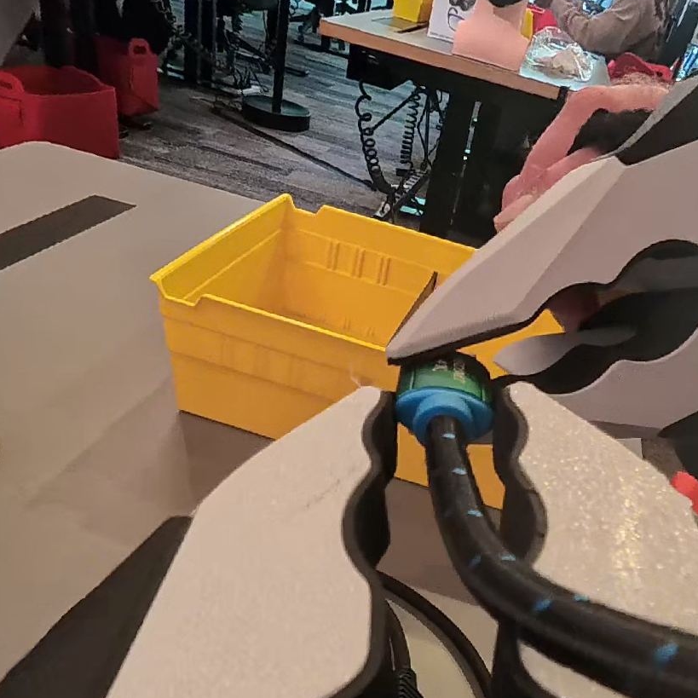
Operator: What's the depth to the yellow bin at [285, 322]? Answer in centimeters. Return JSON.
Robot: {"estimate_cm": 43}
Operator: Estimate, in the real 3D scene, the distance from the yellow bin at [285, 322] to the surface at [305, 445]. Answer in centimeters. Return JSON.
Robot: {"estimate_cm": 33}
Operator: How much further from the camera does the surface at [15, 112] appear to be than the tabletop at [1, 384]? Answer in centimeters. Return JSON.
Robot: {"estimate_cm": 224}
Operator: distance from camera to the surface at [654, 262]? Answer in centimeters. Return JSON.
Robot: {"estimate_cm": 18}
